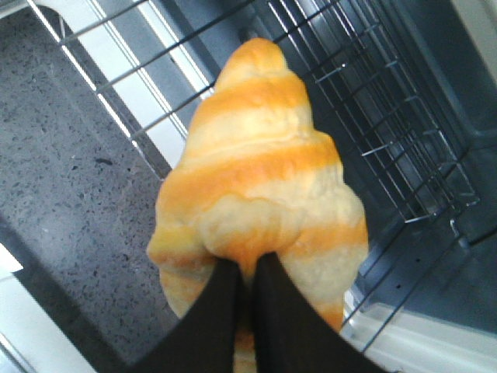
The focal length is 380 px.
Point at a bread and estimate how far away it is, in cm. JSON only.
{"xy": [256, 186], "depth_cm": 12.0}
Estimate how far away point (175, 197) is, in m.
0.127
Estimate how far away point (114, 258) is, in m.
0.226
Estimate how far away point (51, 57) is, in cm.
22.2
